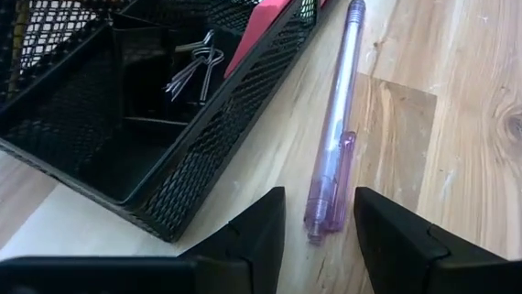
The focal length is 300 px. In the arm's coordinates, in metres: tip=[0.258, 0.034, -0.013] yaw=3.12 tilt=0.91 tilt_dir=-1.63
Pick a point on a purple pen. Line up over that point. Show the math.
Purple pen: at (334, 128)
Spot straight below the gripper: (322, 201)
Error right in the image ≈ 0.005 m
Error up in the image ≈ 0.028 m
Image right, in the arm's axes = (cos(yaw), sin(yaw)) = (cos(3.12), sin(3.12)) = (-1.000, 0.022)
Image up, in the arm's axes = (-sin(yaw), cos(yaw)) = (-0.022, -1.000)
Move = error right × image right + error up × image up = 0.005 × (-1.000, 0.022) + 0.028 × (-0.022, -1.000) = (-0.006, -0.028) m
Goal = tip + move = (0.258, 0.034) + (-0.006, -0.028) = (0.252, 0.006) m
Length of the move = √((-0.006)² + (-0.028)²) = 0.029 m
Lined up before the move (within 0.02 m)? 0.029 ≥ 0.02, so no
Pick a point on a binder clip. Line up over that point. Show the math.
Binder clip: at (195, 60)
Spot straight below the gripper: (322, 201)
Error right in the image ≈ -0.053 m
Error up in the image ≈ 0.056 m
Image right, in the arm's axes = (cos(yaw), sin(yaw)) = (cos(3.12), sin(3.12)) = (-1.000, 0.022)
Image up, in the arm's axes = (-sin(yaw), cos(yaw)) = (-0.022, -1.000)
Move = error right × image right + error up × image up = -0.053 × (-1.000, 0.022) + 0.056 × (-0.022, -1.000) = (0.052, -0.057) m
Goal = tip + move = (0.258, 0.034) + (0.052, -0.057) = (0.310, -0.023) m
Length of the move = √(0.052² + (-0.057)²) = 0.077 m
Lined up before the move (within 0.02 m)? 0.077 ≥ 0.02, so no
